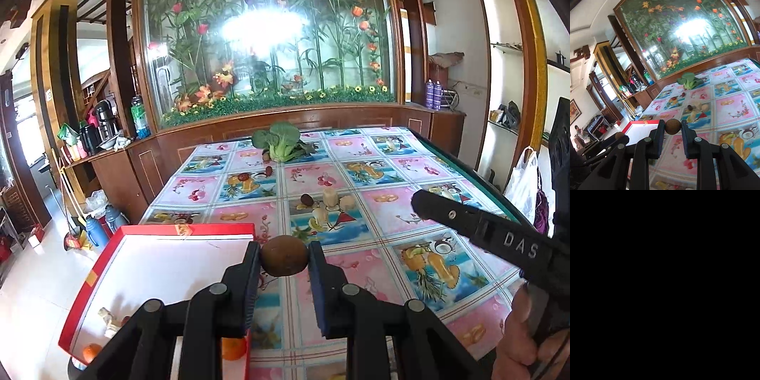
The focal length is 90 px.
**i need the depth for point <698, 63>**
1.24 m

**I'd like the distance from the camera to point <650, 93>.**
1.71 m

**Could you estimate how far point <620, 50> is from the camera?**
3.70 m

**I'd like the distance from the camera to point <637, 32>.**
1.36 m

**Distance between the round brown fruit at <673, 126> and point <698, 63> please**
1.33 m

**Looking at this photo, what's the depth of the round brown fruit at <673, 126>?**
0.11 m

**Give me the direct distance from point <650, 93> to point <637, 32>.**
1.22 m

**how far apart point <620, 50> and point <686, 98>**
4.60 m

